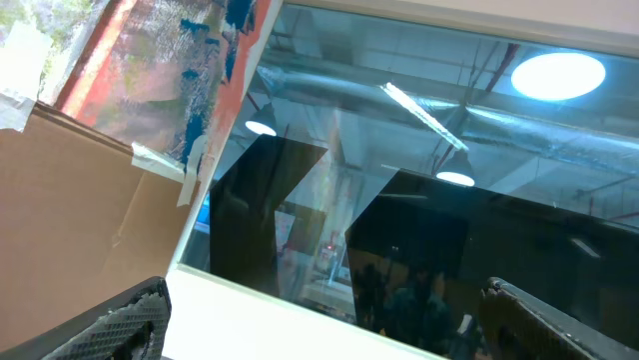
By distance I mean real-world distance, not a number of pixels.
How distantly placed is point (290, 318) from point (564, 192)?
76.9cm

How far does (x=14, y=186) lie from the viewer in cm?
45.4

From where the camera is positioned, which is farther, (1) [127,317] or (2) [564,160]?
(2) [564,160]

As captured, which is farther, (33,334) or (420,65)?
(420,65)

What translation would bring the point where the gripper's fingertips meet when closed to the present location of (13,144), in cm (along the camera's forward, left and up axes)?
(34.6, 42.3, 8.3)

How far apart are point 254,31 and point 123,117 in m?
0.517

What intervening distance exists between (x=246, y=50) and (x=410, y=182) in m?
0.609

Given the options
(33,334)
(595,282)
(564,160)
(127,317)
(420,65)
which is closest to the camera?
(127,317)

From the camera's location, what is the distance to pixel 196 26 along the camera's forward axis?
729 millimetres

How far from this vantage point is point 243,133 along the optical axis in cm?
97.4

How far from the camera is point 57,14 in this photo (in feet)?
1.513

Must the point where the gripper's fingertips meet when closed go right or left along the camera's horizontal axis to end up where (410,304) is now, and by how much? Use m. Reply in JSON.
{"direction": "right", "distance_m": 0.221}

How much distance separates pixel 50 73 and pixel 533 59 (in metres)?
1.139

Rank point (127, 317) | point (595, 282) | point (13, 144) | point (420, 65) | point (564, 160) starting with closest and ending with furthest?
point (127, 317)
point (13, 144)
point (595, 282)
point (564, 160)
point (420, 65)

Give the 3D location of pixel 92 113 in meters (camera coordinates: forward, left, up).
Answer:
(0.544, 0.388, 0.113)

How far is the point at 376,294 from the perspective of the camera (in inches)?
31.98

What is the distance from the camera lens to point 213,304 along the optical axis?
82.3cm

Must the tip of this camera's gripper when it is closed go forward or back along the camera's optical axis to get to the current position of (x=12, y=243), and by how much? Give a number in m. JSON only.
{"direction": "forward", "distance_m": 0.373}

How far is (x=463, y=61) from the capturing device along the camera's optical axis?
964mm

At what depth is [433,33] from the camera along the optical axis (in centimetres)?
100.1

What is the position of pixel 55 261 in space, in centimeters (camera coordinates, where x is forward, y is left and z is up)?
(53.8, 44.7, -13.6)

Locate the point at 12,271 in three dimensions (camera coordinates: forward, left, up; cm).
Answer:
(47.8, 45.9, -13.5)

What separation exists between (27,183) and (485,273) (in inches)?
36.38

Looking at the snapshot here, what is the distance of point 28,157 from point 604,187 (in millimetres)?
1203

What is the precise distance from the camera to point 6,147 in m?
0.435

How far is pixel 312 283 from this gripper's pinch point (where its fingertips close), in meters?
0.783
